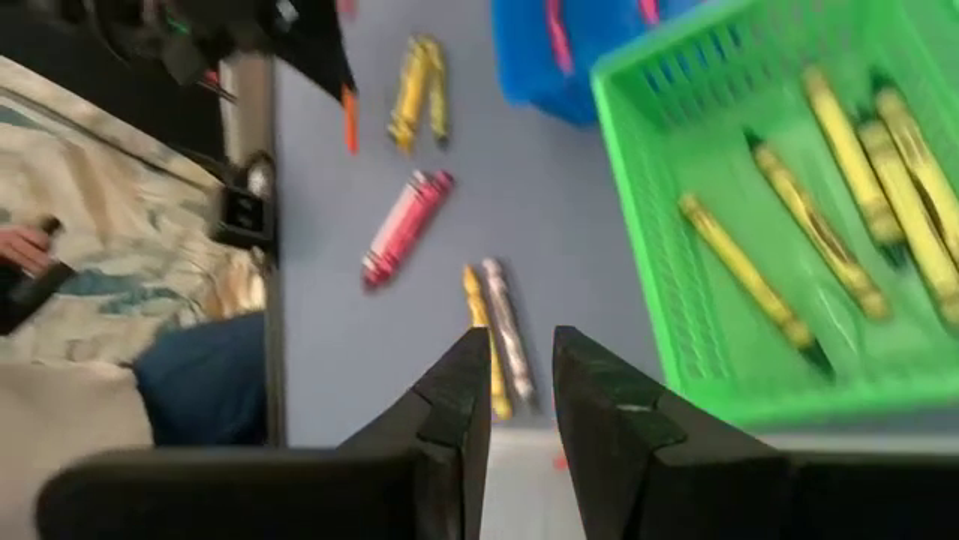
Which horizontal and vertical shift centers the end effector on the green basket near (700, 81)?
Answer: The move is 3.5 inches right and 2.3 inches up.
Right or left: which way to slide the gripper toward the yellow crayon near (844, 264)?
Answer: Right, as far as I can tell.
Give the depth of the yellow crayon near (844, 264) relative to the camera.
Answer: It's 7.1 inches away.
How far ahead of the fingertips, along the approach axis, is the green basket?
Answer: Approximately 5.2 inches.
